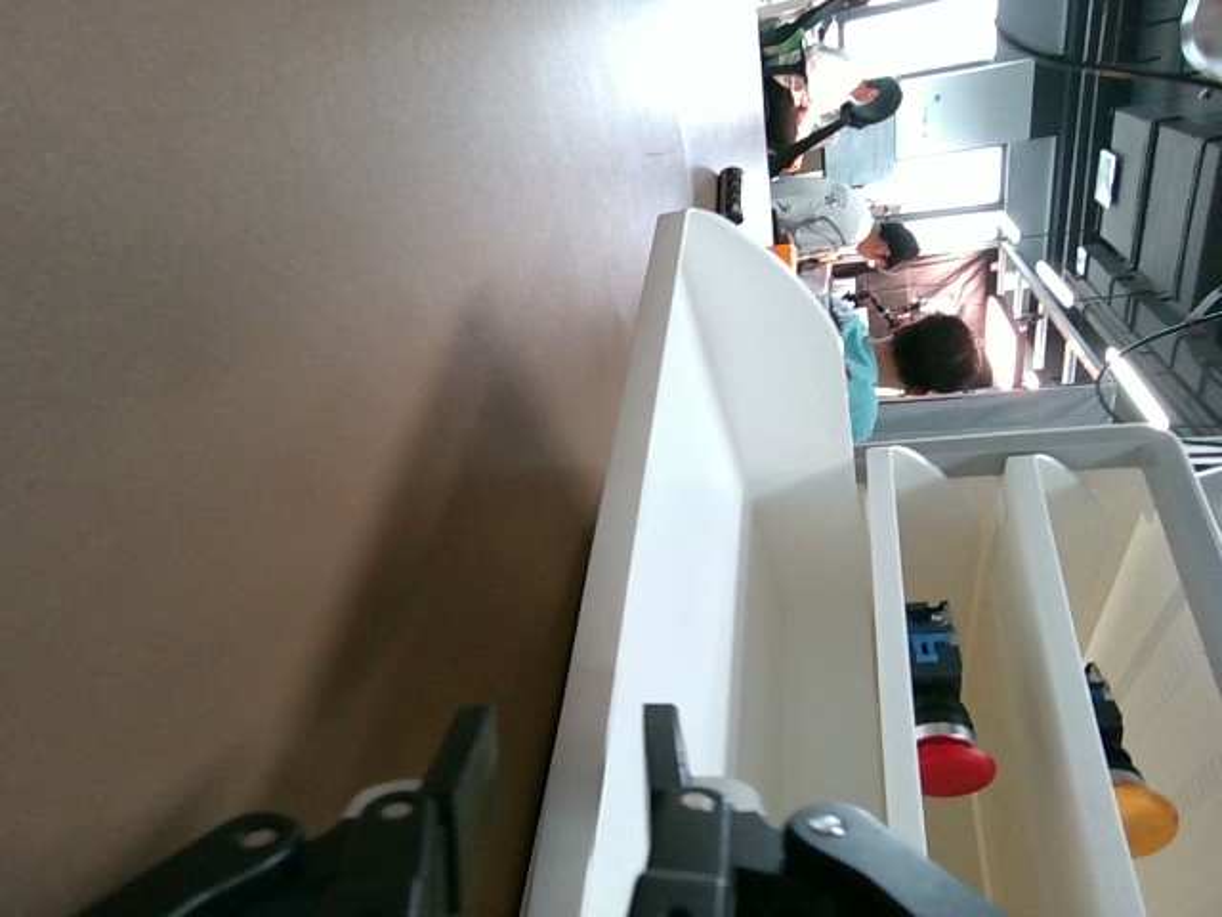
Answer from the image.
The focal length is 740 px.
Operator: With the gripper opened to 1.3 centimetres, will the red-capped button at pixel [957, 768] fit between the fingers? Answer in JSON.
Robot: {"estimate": false}
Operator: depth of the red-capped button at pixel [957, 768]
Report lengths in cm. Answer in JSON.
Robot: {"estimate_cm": 29.2}
